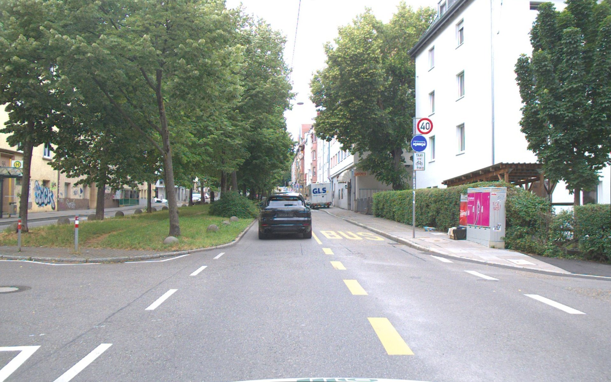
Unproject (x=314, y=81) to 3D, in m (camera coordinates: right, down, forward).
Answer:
(0.33, -7.79, 39.36)

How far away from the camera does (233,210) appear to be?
29.8 metres

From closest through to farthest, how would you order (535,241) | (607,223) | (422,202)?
(607,223), (535,241), (422,202)

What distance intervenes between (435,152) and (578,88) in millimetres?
17726

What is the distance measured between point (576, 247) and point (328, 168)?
61089mm

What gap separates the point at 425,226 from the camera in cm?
2480

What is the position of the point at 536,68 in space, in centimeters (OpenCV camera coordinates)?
(676, -340, 1536)

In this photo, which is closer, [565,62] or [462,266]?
[462,266]

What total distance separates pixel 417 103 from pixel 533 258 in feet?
77.2

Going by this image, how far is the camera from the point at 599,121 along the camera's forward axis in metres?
14.7

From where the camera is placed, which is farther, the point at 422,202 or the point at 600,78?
the point at 422,202

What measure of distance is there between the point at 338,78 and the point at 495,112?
42.4ft

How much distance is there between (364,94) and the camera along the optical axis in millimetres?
37055

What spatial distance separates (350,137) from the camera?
37.9 metres

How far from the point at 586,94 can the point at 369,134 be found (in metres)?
29.4

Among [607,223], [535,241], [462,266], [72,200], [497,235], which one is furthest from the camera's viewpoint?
[72,200]

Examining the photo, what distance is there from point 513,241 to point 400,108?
26.4 m

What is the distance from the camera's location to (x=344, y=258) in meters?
13.4

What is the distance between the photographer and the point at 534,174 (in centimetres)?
2102

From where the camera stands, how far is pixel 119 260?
1292 cm

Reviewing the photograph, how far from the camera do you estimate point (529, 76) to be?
1693 centimetres

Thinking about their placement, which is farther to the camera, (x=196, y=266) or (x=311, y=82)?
(x=311, y=82)

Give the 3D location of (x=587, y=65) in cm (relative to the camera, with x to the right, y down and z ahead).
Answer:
(852, -358, 1577)
